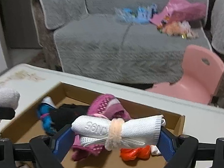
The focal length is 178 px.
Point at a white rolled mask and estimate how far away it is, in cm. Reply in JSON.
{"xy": [134, 127], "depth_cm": 12.4}
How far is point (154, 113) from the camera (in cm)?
36.7
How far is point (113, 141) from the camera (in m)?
0.13
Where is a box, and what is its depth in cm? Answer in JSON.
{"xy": [180, 123], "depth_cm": 31.5}
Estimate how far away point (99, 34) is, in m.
1.20
